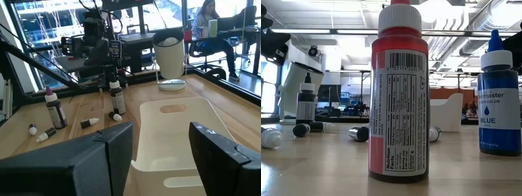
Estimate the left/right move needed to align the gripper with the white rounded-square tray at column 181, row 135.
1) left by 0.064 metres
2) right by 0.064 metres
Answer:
2
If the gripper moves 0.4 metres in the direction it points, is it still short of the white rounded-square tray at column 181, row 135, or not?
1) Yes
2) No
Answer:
2
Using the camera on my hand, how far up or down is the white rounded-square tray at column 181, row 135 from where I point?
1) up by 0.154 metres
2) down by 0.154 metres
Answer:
2
